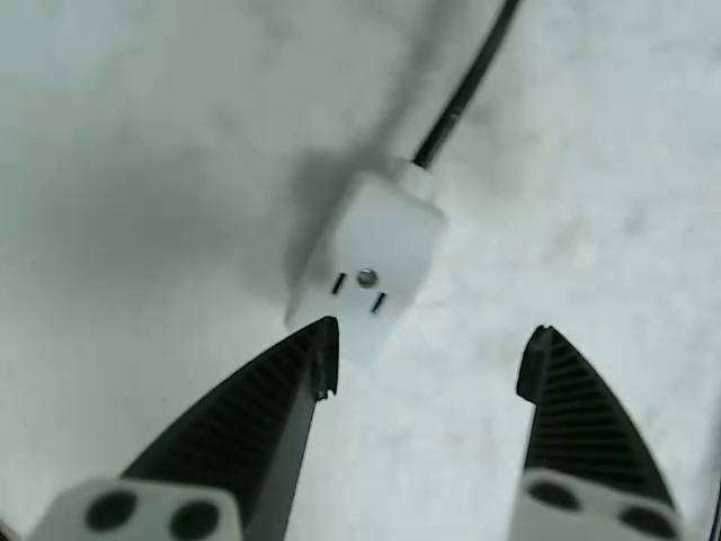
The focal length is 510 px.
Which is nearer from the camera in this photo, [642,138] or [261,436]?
[261,436]

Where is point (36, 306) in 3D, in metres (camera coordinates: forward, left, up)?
(0.161, 0.100, -0.013)

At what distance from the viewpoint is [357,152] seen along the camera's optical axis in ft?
0.50

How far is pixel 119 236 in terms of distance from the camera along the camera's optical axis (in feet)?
0.51

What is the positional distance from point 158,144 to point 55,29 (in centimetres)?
4.0

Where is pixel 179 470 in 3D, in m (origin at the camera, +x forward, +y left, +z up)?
(0.082, 0.028, -0.033)

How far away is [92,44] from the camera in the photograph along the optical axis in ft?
0.47

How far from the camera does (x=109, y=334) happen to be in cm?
16.4

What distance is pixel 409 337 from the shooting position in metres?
0.17

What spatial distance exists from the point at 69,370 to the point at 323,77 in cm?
12.3

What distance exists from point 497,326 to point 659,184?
0.07m

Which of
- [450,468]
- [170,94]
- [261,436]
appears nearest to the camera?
[261,436]

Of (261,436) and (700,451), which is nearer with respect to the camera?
(261,436)

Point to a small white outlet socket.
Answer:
(366,265)

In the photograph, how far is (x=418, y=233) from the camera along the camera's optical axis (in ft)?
0.48

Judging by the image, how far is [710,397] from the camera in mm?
180

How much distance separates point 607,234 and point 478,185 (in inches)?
1.76

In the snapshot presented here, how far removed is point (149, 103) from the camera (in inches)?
5.75
